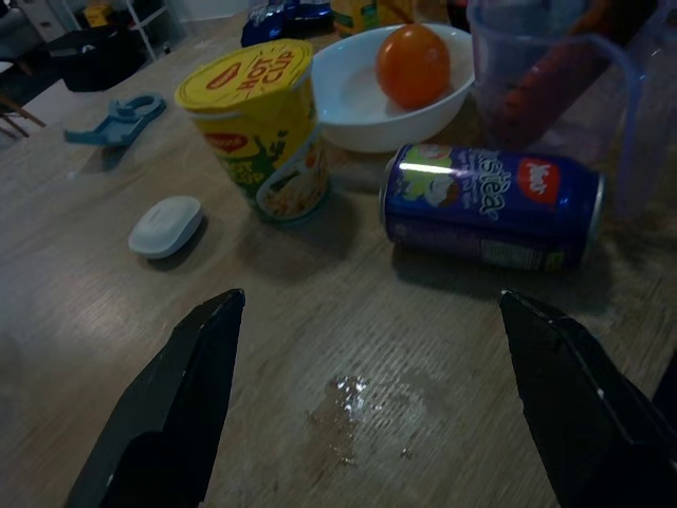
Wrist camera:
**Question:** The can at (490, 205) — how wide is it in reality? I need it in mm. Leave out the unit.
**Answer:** 63

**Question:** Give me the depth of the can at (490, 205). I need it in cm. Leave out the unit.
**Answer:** 23

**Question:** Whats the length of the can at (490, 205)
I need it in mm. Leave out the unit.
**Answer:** 118

